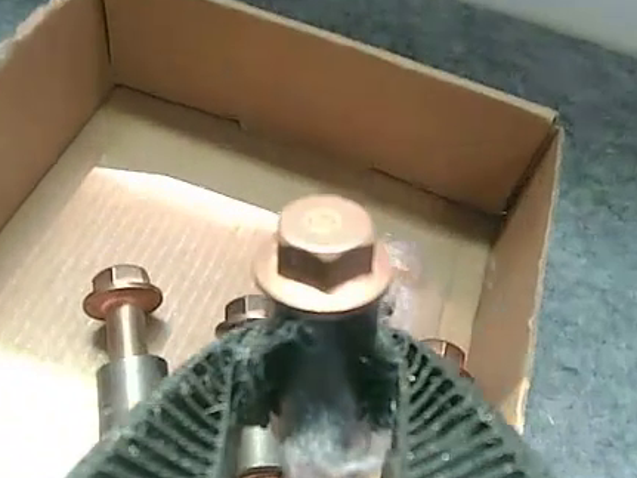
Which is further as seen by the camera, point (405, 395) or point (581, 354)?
point (581, 354)

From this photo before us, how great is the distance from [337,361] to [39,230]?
0.465 ft

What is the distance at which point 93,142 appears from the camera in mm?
233

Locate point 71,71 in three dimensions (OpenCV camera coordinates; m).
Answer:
(-0.079, -0.054, 0.218)

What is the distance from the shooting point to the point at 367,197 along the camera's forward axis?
23.4 cm

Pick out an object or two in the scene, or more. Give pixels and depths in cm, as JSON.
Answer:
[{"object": "bolt", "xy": [324, 253], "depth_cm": 9.1}, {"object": "cardboard box", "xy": [314, 95], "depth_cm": 22.2}]

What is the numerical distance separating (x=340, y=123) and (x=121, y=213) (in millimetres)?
78

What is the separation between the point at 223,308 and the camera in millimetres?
205

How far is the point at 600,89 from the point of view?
0.938ft

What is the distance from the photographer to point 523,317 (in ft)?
0.545

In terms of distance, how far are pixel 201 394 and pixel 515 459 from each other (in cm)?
4.6

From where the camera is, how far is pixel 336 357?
0.103m

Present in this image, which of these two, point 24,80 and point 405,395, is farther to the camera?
point 24,80

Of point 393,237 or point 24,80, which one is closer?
point 24,80

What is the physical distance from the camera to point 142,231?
8.51 inches

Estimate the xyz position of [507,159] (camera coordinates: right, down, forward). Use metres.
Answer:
(0.062, -0.026, 0.215)

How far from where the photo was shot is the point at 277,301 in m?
0.096

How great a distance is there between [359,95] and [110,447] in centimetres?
15.2
